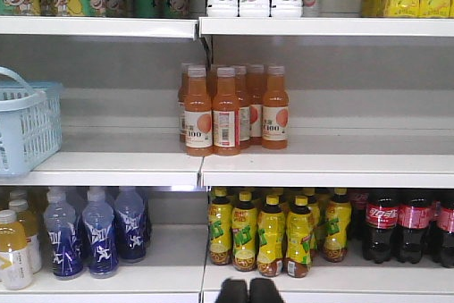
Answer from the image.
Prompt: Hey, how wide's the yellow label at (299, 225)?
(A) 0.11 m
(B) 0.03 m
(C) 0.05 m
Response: (C) 0.05 m

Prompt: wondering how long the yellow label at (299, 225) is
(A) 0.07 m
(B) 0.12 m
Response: (B) 0.12 m

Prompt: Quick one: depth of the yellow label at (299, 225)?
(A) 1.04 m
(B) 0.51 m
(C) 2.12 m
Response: (A) 1.04 m

